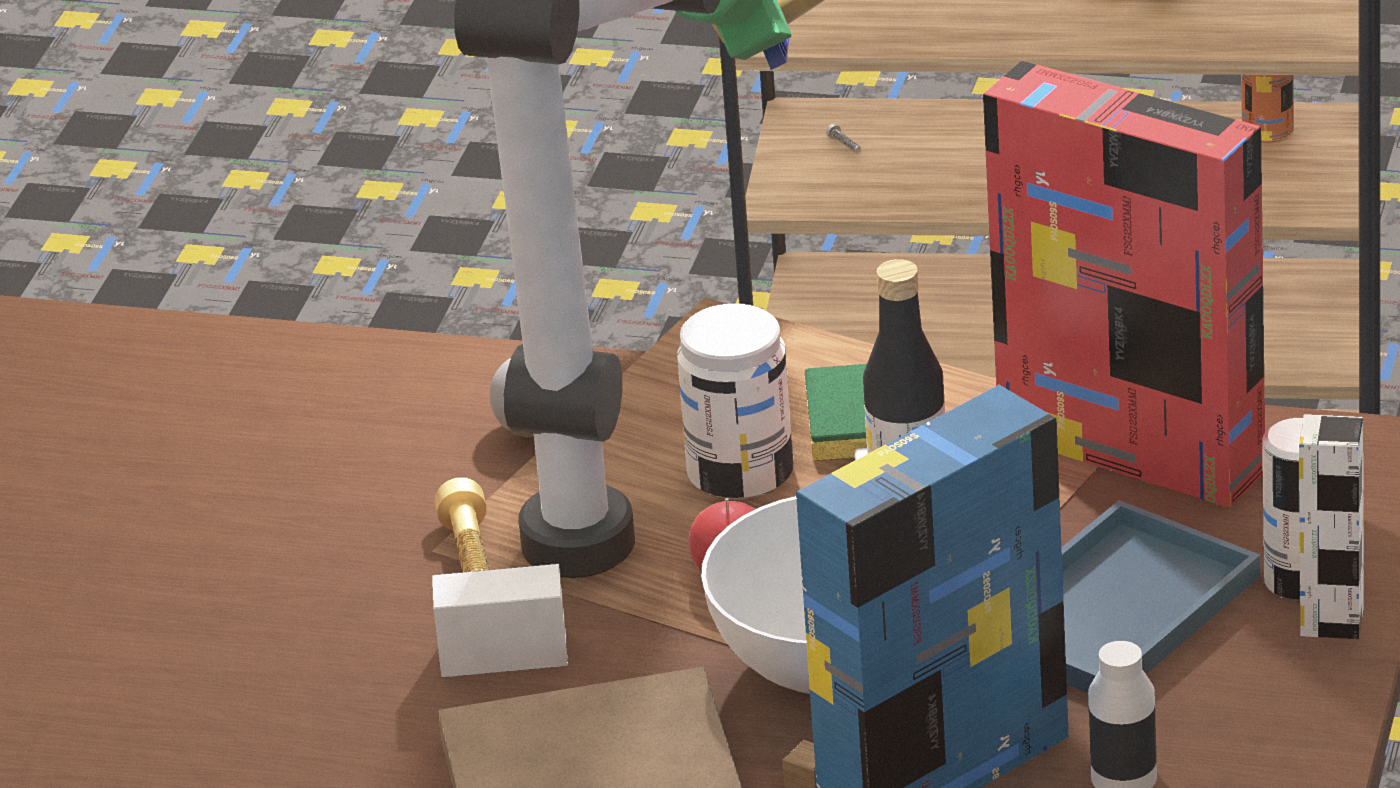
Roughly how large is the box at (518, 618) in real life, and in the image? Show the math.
Actual size ≈ 9.4 cm
Endpoints: (436, 626), (563, 614)
Size in the image = √((563 - 436)² + (626 - 614)²) = 128 px
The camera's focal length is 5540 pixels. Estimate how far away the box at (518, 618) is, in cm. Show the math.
Depth = focal length × actual size / size in the image = 5540 × 9.4 / 128 = 406.8 cm
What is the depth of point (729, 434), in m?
4.211
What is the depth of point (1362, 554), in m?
4.045
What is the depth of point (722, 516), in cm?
413.5
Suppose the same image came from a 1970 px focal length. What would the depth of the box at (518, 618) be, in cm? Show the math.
Depth = focal length × actual size / size in the image = 1970 × 9.4 / 128 = 144.7 cm
